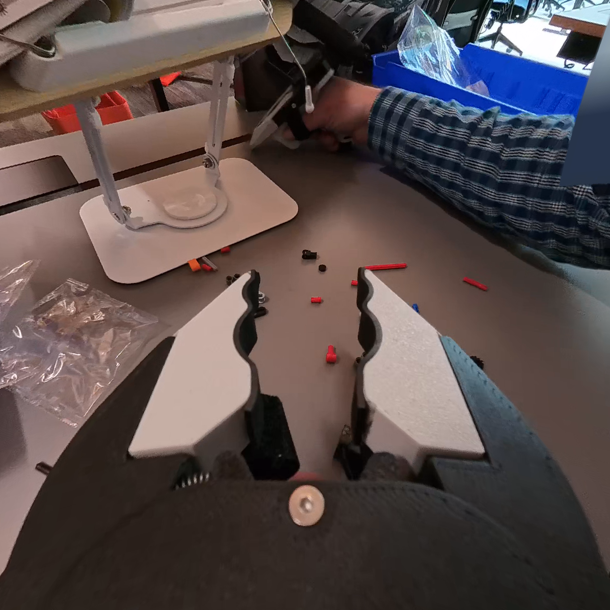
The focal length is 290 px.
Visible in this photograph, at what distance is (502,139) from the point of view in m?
0.294

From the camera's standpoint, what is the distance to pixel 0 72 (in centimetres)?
16.0

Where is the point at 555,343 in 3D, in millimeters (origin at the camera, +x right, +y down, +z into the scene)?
(231, 35, 265)

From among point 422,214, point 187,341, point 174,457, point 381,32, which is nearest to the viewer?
point 174,457

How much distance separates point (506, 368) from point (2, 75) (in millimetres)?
394

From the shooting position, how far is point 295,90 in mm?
376

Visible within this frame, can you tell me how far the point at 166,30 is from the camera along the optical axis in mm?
196

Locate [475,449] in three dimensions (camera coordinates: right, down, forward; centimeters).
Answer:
(3.6, 3.1, 6.1)

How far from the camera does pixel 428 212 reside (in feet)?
1.235

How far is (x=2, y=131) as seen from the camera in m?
2.036

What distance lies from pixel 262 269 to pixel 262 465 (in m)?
0.198

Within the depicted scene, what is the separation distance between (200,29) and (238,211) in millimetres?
168

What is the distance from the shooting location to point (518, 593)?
1.57 inches

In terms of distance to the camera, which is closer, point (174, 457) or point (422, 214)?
point (174, 457)

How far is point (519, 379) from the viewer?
0.798ft

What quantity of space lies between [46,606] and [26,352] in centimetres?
27.9

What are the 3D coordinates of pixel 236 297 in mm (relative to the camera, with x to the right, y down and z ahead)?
(-26, -3, 111)

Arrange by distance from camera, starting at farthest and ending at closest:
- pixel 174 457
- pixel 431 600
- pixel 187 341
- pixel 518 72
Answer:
pixel 518 72 > pixel 187 341 > pixel 174 457 > pixel 431 600

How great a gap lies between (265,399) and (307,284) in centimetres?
13.7

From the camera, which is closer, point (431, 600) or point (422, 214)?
point (431, 600)

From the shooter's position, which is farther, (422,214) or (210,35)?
(422,214)

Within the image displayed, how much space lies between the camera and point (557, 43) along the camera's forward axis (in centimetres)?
313.6

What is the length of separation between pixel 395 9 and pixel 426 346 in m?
0.668
